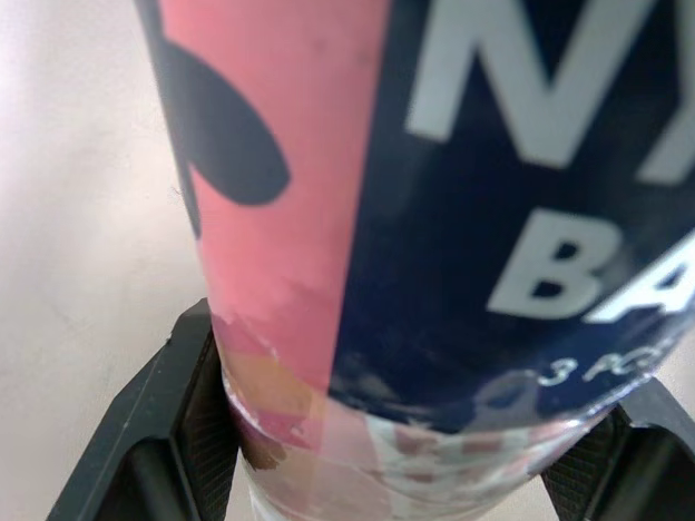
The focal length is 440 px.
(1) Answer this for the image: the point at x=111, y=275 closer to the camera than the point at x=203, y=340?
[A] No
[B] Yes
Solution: [A]
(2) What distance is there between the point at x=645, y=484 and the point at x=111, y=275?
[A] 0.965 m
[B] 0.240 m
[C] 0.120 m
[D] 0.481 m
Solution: [C]
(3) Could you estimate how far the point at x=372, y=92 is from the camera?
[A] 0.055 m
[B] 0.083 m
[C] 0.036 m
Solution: [C]
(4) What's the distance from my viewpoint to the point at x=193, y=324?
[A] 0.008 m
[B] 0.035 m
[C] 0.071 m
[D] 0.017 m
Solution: [C]
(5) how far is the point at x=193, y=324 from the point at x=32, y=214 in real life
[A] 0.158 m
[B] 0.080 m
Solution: [B]
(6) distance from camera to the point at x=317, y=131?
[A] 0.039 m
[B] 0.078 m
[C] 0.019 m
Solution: [A]
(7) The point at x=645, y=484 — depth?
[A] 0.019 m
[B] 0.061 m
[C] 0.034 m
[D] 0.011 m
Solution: [B]
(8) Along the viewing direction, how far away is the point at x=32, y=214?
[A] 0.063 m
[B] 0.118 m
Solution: [B]
